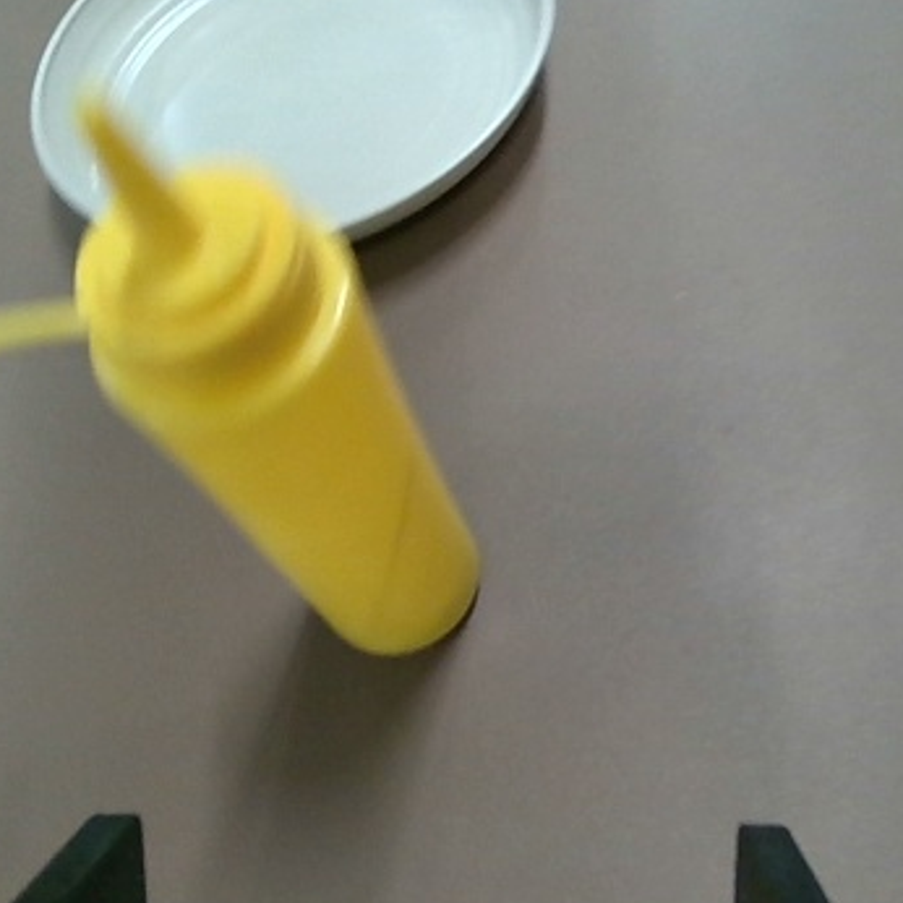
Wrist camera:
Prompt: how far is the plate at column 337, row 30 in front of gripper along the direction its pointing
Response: About 257 millimetres.

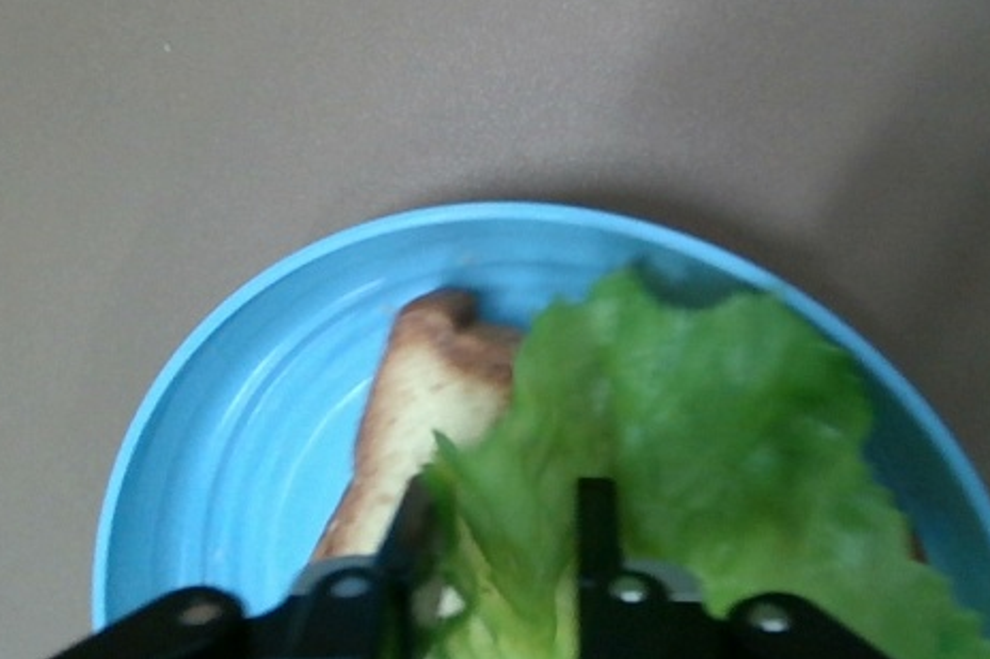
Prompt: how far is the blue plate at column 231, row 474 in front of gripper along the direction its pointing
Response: About 45 millimetres.

